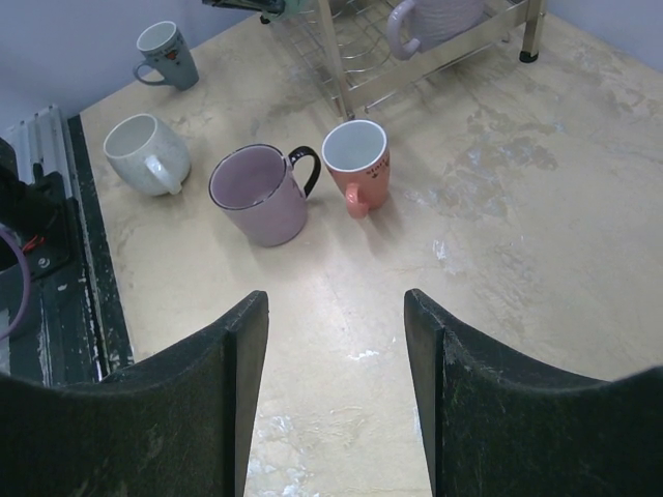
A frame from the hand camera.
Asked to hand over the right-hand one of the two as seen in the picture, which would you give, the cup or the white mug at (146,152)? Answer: the cup
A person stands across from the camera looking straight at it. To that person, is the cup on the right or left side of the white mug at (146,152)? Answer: left
